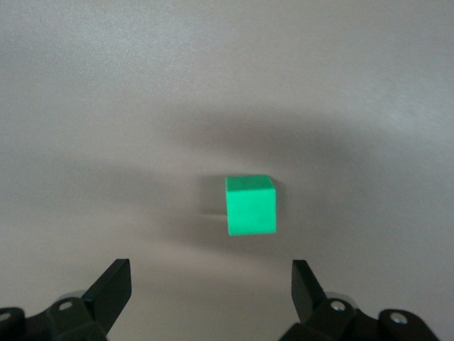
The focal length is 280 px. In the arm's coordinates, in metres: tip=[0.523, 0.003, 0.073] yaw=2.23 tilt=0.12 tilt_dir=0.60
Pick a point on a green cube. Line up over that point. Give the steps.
Green cube: pixel (251, 193)
Spot straight below the gripper: (217, 230)
Error right in the picture ≈ 0.025 m
Error up in the picture ≈ 0.042 m
Picture right, in the arm's axes = (cos(yaw), sin(yaw)) = (cos(2.23), sin(2.23)) = (-0.612, 0.790)
Picture up, in the arm's axes = (-sin(yaw), cos(yaw)) = (-0.790, -0.612)
Move = error right · picture right + error up · picture up = 0.025 · (-0.612, 0.790) + 0.042 · (-0.790, -0.612) = (-0.048, -0.006) m
Goal = tip + move = (0.523, 0.003) + (-0.048, -0.006) = (0.475, -0.003) m
Distance to move = √((-0.048)² + (-0.006)²) = 0.048 m
Lined up before moving (within 0.02 m)? 0.048 ≥ 0.02, so no
